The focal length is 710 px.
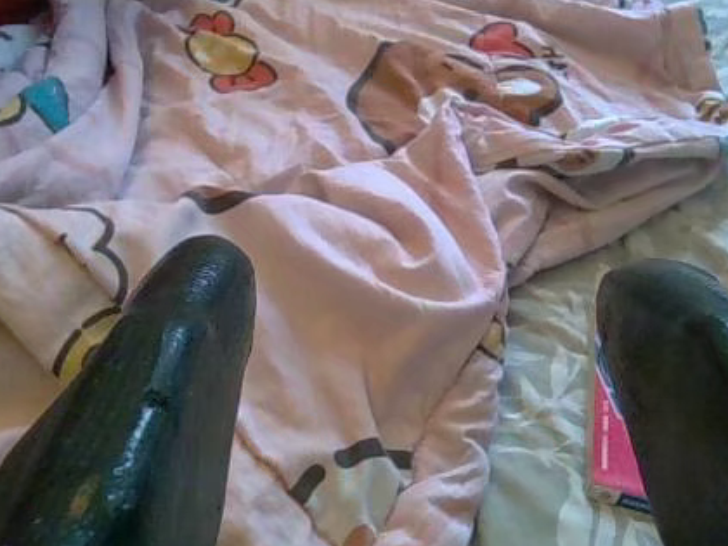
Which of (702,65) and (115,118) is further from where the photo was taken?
(702,65)

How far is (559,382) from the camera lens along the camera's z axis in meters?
0.446

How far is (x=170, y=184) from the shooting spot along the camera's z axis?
0.492m

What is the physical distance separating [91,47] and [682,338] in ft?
1.881

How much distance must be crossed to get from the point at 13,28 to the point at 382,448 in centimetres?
48.2

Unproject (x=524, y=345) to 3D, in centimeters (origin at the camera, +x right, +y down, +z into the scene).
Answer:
(10.5, 4.7, 46.4)

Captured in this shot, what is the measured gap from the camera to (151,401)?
0.065 meters

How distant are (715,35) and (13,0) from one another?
0.776 meters

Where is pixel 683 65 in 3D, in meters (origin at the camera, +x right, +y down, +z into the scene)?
(0.319, -0.208, 0.685)

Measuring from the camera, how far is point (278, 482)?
0.351 metres

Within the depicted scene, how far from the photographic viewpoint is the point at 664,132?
53.0 centimetres

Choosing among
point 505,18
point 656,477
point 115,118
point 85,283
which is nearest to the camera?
point 656,477

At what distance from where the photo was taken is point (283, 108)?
0.585 m

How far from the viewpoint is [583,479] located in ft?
1.325

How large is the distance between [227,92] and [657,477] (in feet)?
1.833

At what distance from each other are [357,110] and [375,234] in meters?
0.216

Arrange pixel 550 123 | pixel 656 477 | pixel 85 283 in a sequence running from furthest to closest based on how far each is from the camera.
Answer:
pixel 550 123
pixel 85 283
pixel 656 477

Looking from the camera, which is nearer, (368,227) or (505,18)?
(368,227)

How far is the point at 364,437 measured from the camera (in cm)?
37.0

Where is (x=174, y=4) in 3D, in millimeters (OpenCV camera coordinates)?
(-187, -264, 680)

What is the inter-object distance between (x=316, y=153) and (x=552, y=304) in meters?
0.208

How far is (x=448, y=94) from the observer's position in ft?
2.035

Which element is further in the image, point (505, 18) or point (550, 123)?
point (505, 18)
